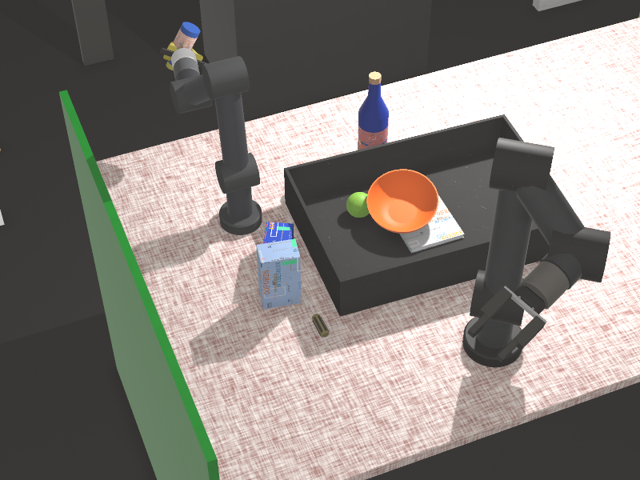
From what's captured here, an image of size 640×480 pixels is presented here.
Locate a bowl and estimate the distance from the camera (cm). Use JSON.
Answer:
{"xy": [402, 201], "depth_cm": 296.7}

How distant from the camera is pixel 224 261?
2.881 metres

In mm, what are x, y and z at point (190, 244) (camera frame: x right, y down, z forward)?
(-317, 11, 2920)

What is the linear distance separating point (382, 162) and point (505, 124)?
334mm

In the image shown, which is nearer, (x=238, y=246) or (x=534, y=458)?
(x=238, y=246)

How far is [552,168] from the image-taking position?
10.180ft

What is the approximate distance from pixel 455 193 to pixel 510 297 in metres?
0.763

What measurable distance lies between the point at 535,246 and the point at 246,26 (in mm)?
1810

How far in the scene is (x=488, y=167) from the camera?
310.2 centimetres

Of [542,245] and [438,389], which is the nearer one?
[438,389]

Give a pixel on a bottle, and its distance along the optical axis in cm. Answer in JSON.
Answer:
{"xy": [373, 116], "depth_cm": 294.5}

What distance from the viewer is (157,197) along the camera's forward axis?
3036 mm

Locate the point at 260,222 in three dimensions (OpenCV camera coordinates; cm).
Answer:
(-14.8, -4.5, 295.2)

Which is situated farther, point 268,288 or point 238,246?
point 238,246

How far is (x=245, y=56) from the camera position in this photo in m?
4.357

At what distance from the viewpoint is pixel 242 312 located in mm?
2769

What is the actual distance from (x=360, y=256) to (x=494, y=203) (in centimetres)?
38.7

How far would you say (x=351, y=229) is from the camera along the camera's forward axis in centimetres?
294.9

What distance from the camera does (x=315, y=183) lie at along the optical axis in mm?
2996
